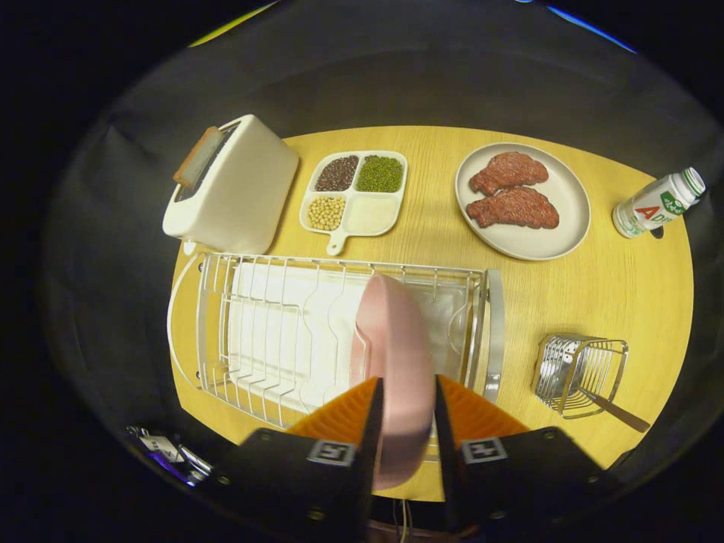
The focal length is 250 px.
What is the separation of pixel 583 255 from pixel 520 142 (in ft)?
0.807

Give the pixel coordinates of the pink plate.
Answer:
(391, 355)

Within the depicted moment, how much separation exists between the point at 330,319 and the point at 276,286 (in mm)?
107

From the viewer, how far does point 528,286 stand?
26.2 cm

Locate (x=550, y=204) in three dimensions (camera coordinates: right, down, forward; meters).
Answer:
(0.254, -0.114, 0.258)

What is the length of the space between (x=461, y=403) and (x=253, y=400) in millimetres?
399

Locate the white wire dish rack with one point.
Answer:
(274, 331)

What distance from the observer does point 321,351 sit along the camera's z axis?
1.059ft

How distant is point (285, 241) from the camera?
0.387m

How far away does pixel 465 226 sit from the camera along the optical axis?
30.4cm

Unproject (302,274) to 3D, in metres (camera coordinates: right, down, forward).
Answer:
(-0.087, 0.004, 0.354)

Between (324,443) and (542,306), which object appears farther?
(542,306)

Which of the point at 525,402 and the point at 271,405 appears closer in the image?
the point at 525,402

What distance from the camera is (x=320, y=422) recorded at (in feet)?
0.283

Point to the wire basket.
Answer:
(580, 372)

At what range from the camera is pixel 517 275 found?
269 millimetres

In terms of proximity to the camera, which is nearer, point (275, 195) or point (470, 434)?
point (470, 434)

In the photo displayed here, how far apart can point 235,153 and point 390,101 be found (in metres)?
0.268

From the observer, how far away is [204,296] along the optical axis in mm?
330

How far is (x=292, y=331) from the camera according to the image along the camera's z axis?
0.342 m
